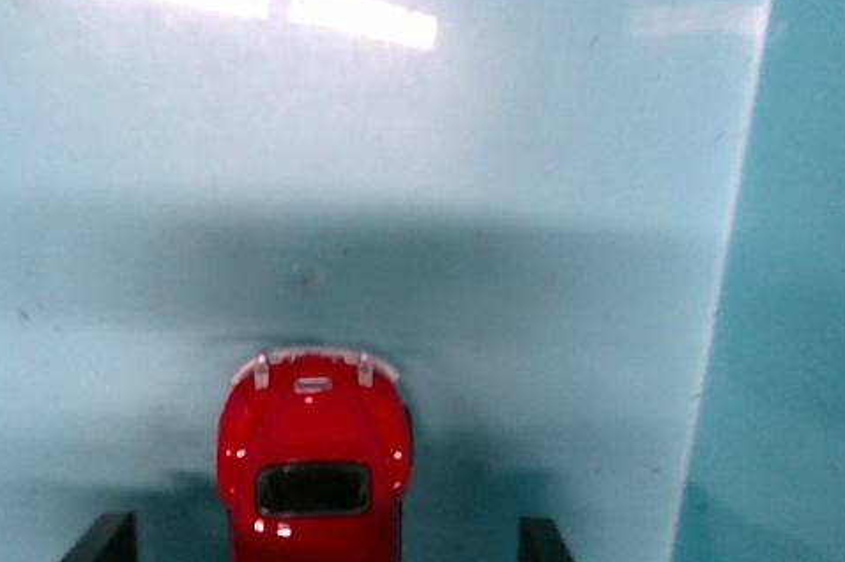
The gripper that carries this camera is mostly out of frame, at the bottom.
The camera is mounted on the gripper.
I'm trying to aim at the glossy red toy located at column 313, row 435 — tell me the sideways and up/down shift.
left 0.003 meters / up 0.031 meters

